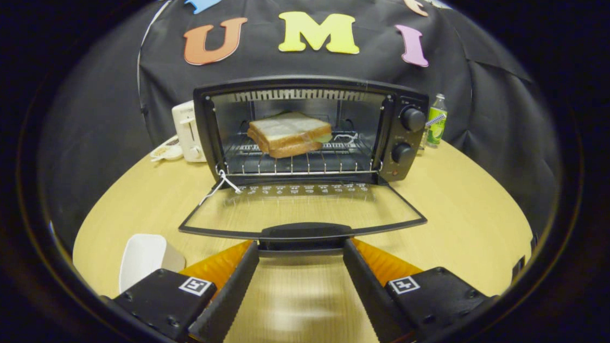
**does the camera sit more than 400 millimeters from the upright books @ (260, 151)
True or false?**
No upright books in this image.

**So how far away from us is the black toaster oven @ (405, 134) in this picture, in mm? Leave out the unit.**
228

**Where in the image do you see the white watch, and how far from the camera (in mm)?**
Can't see any white watch.

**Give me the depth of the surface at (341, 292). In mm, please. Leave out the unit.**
127

